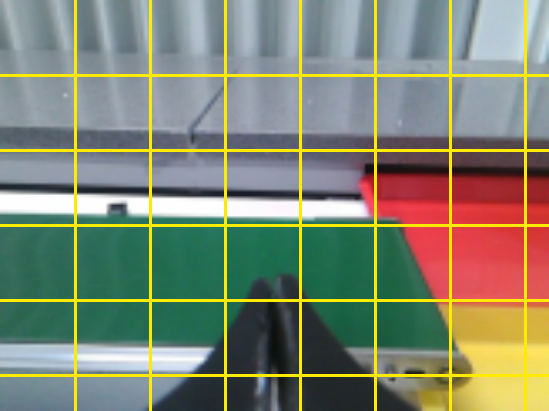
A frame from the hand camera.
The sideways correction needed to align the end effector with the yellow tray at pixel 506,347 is 7.0 inches right.
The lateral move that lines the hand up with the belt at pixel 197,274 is 2.3 inches left.
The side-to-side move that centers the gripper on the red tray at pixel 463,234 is 8.4 inches right.
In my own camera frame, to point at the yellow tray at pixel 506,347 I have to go down.
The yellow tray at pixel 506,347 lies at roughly 13.1 inches from the camera.
